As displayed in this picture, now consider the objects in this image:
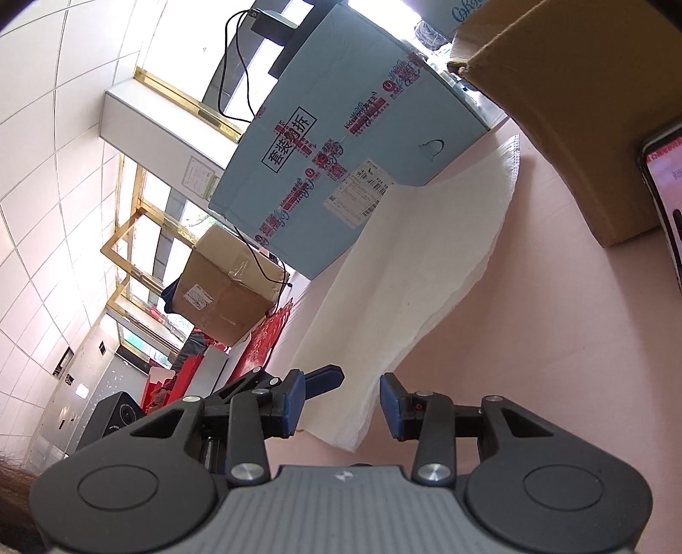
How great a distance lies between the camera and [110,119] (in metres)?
1.74

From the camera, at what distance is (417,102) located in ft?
1.21

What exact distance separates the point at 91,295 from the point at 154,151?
3.02 meters

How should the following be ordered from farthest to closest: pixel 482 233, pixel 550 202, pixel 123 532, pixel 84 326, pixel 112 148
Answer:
pixel 84 326
pixel 112 148
pixel 482 233
pixel 550 202
pixel 123 532

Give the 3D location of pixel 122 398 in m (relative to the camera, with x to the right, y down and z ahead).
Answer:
(-0.161, 0.070, 0.185)

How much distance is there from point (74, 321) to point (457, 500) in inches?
203.44

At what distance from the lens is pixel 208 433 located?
84 millimetres

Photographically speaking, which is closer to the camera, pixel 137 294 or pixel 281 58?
pixel 281 58

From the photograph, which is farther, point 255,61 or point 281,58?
point 255,61

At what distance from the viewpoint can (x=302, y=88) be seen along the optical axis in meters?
0.39

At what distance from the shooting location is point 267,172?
52.0cm

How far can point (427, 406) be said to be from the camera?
0.09 metres

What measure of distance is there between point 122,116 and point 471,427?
9.314ft

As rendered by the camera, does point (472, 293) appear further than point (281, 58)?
No

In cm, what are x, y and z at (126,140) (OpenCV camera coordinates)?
(-173.9, -131.1, 188.6)

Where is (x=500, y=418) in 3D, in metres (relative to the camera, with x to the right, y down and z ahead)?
(0.042, 0.030, 0.073)

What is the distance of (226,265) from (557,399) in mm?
844

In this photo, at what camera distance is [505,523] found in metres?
0.04

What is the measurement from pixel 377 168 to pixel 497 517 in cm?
49.2

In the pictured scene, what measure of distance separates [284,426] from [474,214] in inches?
11.21

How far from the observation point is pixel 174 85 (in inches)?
84.13

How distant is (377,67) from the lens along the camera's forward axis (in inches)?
13.50

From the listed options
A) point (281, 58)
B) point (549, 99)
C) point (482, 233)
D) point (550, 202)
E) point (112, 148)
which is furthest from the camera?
point (112, 148)
